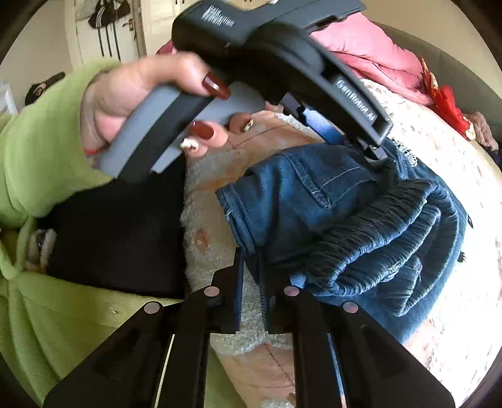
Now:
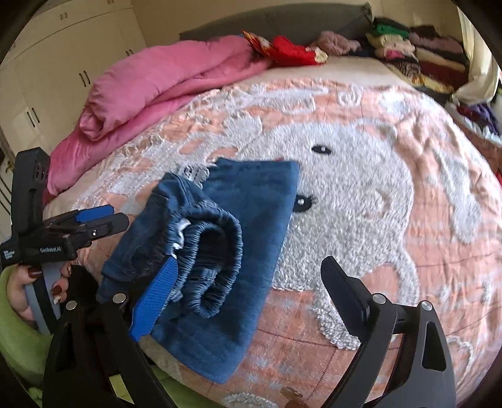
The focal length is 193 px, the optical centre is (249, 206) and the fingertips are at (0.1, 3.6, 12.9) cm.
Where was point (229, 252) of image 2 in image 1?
[431, 254]
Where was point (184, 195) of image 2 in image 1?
[401, 165]
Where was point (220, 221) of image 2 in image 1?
[447, 218]
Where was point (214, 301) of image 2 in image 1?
[409, 301]
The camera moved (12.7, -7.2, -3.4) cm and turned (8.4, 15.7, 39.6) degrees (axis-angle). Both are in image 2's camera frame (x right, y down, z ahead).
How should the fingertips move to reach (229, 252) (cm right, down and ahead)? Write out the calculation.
In image 1: (431, 254)
Lens distortion: too large to triangulate
Estimated depth ≈ 15.1 cm
Right of the camera = (x - centre x) · depth / focal length = (229 - 249) · 15.1 / 193 = -1.6 cm
Down from the camera = (y - centre y) · depth / focal length = (252 - 206) · 15.1 / 193 = 3.6 cm
From the fingertips = (right, down, depth) - fingertips = (-1.6, 3.6, 15.1) - (0.1, 3.6, 12.9) = (-1.7, 0.0, 2.2) cm
Between the fingers? no
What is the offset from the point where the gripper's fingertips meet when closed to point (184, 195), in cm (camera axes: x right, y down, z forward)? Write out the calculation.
In image 1: (401, 165)
Lens distortion: too large to triangulate
Estimated depth ≈ 19.3 cm
Right of the camera ≈ -6.7 cm
Down from the camera ≈ -1.2 cm
From the fingertips = (right, down, depth) - fingertips = (-6.7, -1.2, 19.3) - (0.1, 3.6, 12.9) = (-6.8, -4.8, 6.4) cm
Between the fingers? no
